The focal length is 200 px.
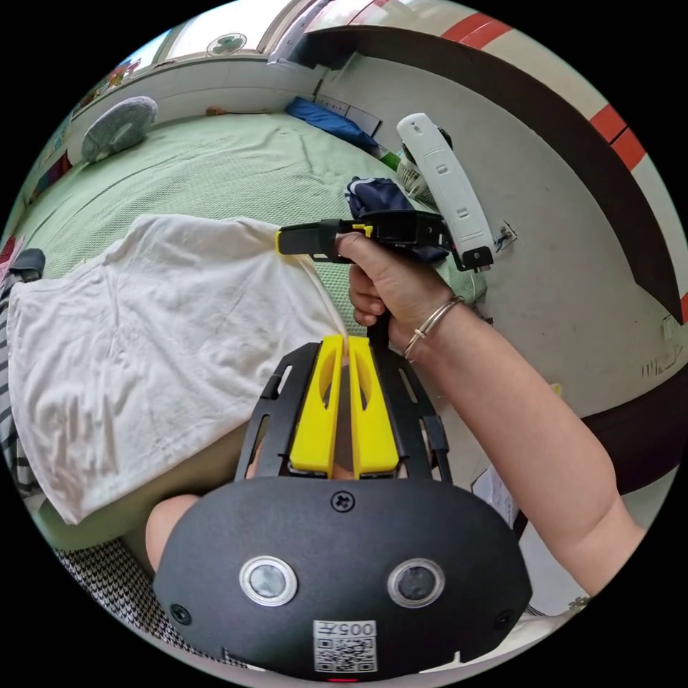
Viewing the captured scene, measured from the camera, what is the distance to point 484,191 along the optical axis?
0.680 meters

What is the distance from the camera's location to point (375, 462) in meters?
0.063

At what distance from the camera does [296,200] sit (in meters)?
0.424

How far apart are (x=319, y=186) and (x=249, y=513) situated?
0.699m

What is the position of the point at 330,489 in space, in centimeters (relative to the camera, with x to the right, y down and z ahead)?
(-0.5, 4.0, 4.9)

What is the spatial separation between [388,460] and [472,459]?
1.528 m

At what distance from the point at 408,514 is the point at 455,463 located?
1.381 metres

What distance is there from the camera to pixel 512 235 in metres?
0.699

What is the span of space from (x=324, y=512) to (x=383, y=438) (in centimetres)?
3.5

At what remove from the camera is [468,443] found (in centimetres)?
113.3

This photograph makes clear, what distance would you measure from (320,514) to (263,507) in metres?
0.016

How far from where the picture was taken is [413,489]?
1.92 inches

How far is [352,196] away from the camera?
465 millimetres

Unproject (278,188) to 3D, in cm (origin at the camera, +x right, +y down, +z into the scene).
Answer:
(-18.4, -42.5, 42.0)

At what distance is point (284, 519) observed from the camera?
0.134 feet

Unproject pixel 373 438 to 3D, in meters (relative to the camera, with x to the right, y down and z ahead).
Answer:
(0.010, 0.034, 0.070)

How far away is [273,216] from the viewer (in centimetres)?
36.7
